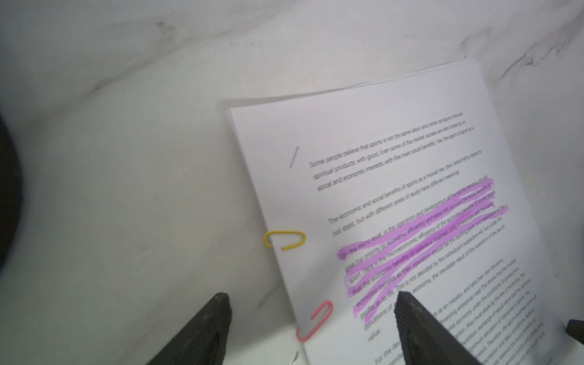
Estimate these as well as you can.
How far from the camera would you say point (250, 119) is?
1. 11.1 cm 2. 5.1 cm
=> 1
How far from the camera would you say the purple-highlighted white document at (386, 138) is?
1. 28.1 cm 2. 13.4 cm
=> 2
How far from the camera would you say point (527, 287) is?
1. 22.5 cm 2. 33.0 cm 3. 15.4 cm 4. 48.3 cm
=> 3
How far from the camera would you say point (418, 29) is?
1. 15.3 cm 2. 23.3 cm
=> 1
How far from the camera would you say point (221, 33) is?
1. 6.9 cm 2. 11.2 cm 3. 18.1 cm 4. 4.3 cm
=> 2
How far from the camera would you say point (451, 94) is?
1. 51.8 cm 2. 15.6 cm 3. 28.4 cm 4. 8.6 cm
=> 2
